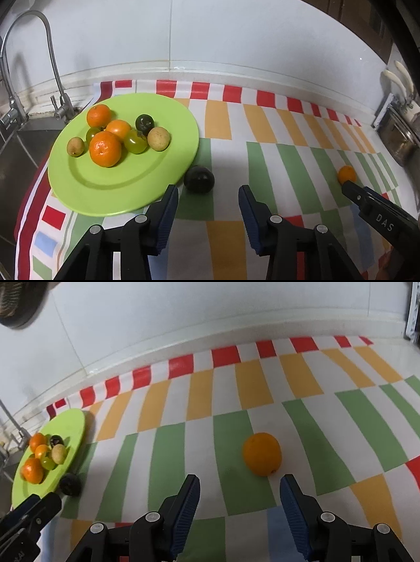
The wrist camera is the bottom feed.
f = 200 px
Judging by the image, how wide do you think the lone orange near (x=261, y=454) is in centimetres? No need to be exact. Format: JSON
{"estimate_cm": 3}
